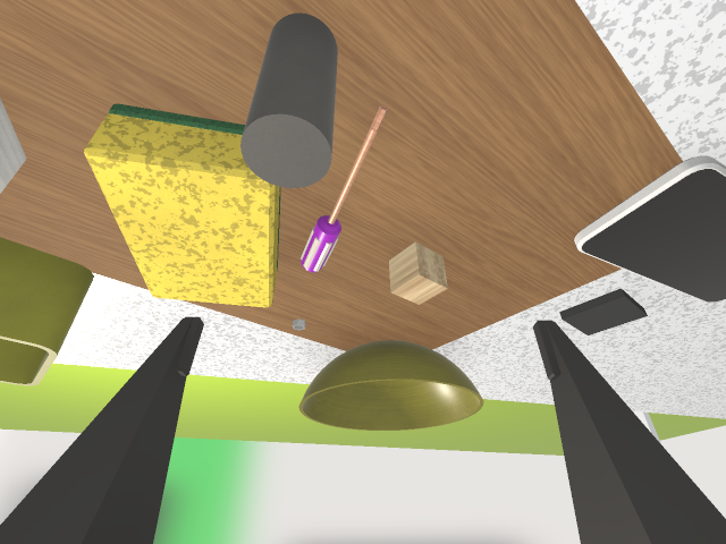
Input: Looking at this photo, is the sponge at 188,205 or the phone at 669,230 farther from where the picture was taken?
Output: Comparing the sponge at 188,205 with the phone at 669,230, the object at greater depth is the phone.
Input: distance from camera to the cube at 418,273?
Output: Looking through the camera, the cube at 418,273 is about 21.6 cm away.
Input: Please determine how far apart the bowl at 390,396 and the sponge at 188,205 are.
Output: The bowl at 390,396 and the sponge at 188,205 sit about 31.5 cm from each other.
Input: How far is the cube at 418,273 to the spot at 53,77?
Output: The vector from the cube at 418,273 to the spot at 53,77 has a length of 18.1 cm.
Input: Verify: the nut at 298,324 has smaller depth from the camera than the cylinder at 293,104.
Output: nope
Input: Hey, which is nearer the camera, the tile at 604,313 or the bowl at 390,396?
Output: In the depth comparison of the tile at 604,313 and the bowl at 390,396, the closer one is the tile.
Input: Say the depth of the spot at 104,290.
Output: The photo places the spot at 104,290 at a depth of 27.1 cm.
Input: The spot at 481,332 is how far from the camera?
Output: The spot at 481,332 is at a depth of 33.1 cm.
